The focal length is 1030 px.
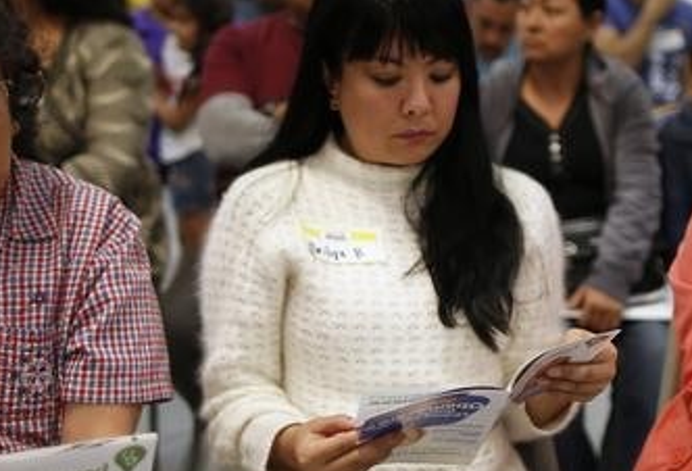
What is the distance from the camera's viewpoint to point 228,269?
1608 millimetres

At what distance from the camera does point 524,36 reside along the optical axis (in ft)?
8.96

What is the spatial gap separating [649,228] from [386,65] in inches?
47.8

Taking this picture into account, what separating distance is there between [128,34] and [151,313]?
134 cm

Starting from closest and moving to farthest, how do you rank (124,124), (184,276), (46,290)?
(46,290)
(124,124)
(184,276)

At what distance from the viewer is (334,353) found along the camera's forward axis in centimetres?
157

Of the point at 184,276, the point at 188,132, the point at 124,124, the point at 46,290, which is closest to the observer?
the point at 46,290

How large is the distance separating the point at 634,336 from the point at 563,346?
132 cm

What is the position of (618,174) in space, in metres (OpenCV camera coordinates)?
(0.71, -0.16, 2.64)

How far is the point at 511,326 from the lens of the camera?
1632 mm

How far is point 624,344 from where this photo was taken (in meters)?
2.55

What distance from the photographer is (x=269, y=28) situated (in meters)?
2.82

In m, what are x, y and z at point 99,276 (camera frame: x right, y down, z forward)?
(-0.34, 0.06, 1.48)

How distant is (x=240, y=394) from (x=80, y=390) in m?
0.24

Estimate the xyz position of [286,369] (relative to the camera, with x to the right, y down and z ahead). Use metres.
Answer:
(-0.09, 0.21, 1.63)

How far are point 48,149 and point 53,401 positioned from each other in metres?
1.17

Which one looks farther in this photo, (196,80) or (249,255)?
(196,80)

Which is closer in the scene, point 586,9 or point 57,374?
point 57,374

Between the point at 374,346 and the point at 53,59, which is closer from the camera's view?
the point at 374,346

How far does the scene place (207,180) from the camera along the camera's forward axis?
3.93 meters

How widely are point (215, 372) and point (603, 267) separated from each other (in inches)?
49.2

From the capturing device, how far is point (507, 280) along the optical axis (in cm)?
162

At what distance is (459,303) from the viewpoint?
1.58 m
